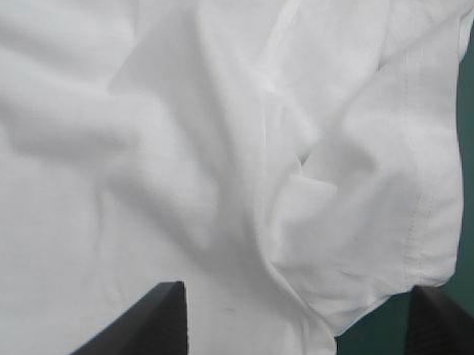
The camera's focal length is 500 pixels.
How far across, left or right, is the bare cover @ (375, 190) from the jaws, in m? Maybe 0.036 m to the right.
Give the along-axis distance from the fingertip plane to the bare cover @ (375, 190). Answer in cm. 10.8 cm or so.
